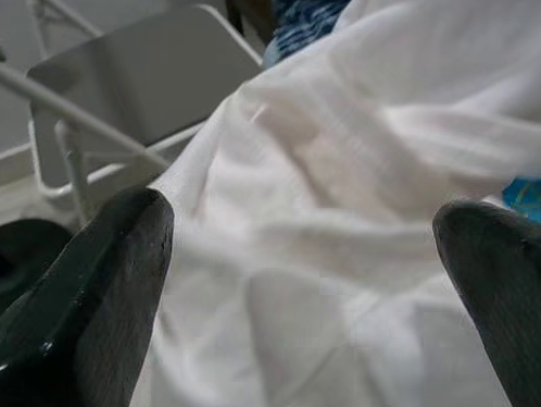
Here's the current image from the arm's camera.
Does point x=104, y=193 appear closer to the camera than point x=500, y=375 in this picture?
No.
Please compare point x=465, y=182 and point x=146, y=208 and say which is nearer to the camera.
Point x=146, y=208.
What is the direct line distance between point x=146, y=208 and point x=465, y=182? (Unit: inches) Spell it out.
Five inches.
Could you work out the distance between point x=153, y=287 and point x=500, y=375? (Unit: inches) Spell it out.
Three inches.
